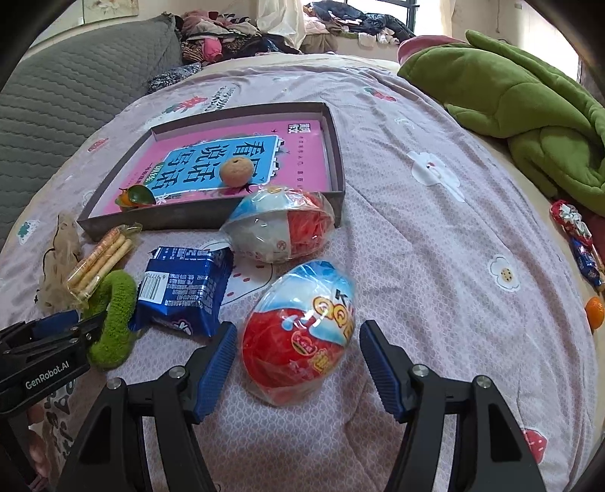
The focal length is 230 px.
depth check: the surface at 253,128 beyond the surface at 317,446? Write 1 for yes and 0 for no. 1
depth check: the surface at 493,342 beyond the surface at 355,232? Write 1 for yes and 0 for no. 0
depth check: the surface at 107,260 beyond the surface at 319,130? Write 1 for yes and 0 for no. 0
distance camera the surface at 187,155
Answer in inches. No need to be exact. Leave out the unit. 10
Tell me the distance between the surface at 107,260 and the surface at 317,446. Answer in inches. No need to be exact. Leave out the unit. 8
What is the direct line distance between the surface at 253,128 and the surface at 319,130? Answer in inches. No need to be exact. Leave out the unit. 4
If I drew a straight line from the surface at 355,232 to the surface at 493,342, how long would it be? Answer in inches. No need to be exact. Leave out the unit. 5
